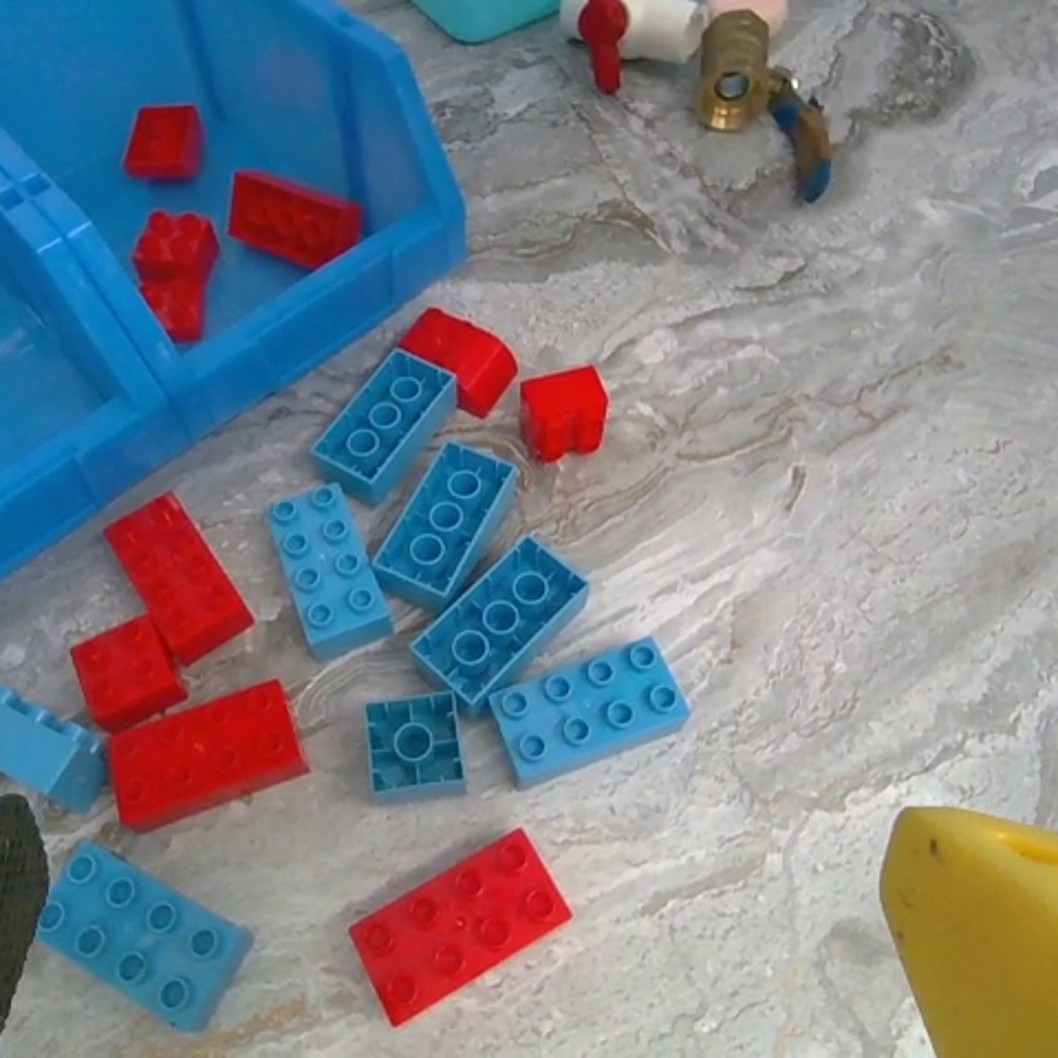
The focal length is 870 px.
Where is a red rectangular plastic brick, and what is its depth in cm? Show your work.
Position in the image: (192, 600)
Opposite edges: (142, 599), (213, 556)
Apparent span = √((213 - 142)² + (599 - 556)²) = 83 px
Actual span ≈ 3.1 cm
Depth = focal length × actual span / apparent span = 870 × 3.1 / 83 = 32.5 cm
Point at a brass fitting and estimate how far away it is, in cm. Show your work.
Position in the image: (735, 78)
Opposite edges: (702, 67), (767, 73)
Apparent span = √((767 - 702)² + (73 - 67)²) = 65 px
Actual span ≈ 3.4 cm
Depth = focal length × actual span / apparent span = 870 × 3.4 / 65 = 45.5 cm
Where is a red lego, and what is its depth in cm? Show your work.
Position in the image: (497, 902)
Opposite edges: (371, 977), (548, 873)
Apparent span = √((548 - 371)² + (977 - 873)²) = 205 px
Actual span ≈ 6.3 cm
Depth = focal length × actual span / apparent span = 870 × 6.3 / 205 = 26.7 cm
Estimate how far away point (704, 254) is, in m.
0.429
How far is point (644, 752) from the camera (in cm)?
30.9
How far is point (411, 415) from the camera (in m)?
0.370
